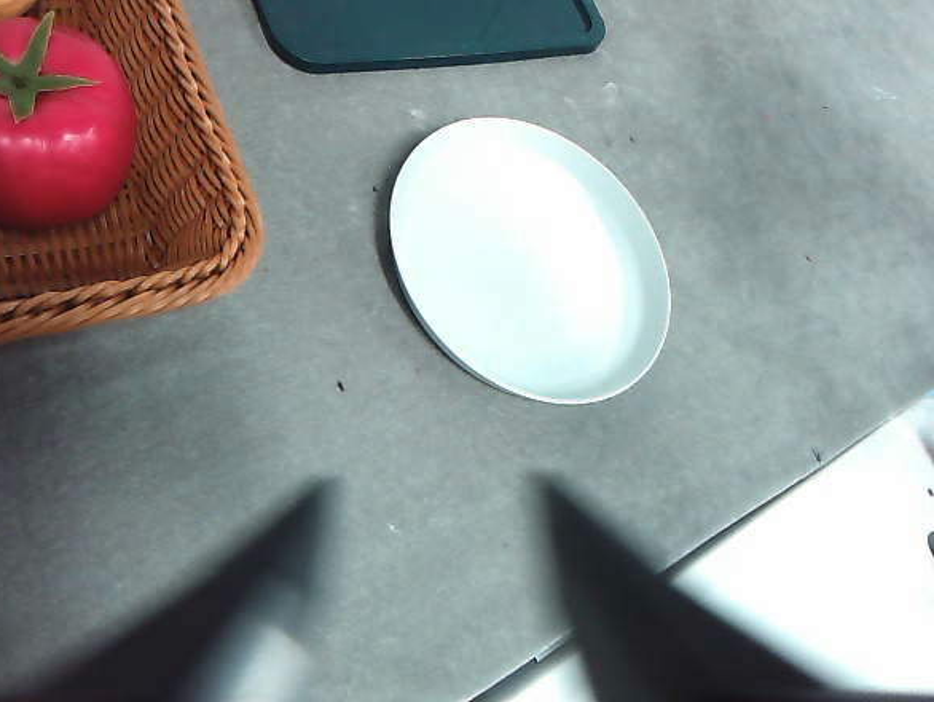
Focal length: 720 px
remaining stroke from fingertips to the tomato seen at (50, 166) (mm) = 168
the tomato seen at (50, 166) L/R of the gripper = left
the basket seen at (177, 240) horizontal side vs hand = left
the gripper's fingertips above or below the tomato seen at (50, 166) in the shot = below
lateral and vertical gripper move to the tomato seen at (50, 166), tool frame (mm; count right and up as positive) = (-144, 30)
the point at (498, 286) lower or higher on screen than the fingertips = higher
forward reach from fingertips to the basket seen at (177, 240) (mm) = 213
